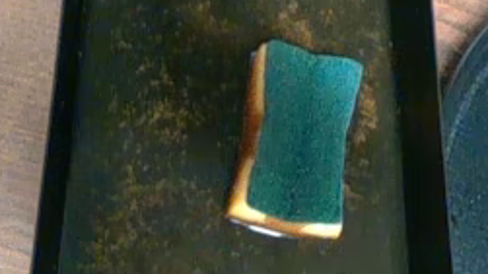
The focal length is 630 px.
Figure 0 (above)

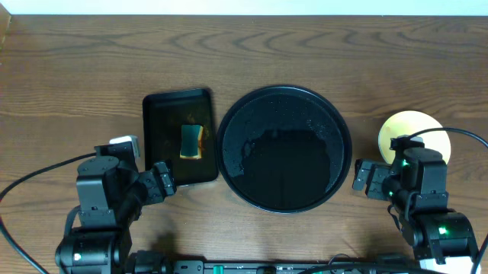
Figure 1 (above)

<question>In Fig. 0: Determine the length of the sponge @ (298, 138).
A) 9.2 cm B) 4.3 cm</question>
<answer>A</answer>
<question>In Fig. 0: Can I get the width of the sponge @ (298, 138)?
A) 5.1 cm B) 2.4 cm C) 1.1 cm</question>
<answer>A</answer>
